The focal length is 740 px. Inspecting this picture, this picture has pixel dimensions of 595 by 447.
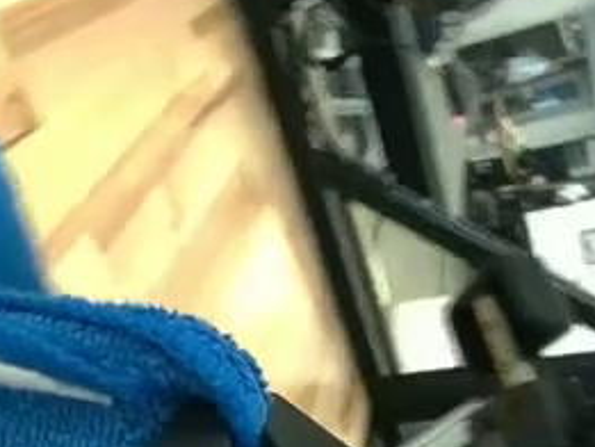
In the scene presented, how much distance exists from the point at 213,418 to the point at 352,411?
520mm

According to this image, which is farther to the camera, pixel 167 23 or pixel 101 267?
pixel 167 23

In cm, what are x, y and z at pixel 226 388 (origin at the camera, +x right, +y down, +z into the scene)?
(-0.9, 2.1, 9.2)

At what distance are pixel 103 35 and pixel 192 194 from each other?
96 mm

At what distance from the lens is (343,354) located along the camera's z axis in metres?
0.596

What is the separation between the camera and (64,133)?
0.282 metres

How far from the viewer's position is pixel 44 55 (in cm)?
27.9

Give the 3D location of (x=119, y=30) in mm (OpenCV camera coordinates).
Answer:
(-83, -89, 342)

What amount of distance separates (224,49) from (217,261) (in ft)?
0.492

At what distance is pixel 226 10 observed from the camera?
49.3 centimetres

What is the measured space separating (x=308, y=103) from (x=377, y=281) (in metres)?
0.184

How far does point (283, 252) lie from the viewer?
0.508 metres

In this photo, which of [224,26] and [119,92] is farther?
[224,26]

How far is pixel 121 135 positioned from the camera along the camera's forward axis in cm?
32.4

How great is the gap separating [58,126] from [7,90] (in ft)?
0.096

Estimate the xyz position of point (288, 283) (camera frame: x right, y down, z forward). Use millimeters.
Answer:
(-8, 41, 506)

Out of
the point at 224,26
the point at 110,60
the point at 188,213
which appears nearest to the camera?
the point at 110,60

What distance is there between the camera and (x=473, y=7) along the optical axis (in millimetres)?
501

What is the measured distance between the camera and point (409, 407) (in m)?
0.636

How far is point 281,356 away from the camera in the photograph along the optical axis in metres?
0.463

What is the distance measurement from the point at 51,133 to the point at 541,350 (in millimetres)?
233

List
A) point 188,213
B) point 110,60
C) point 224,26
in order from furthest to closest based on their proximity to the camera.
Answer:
1. point 224,26
2. point 188,213
3. point 110,60
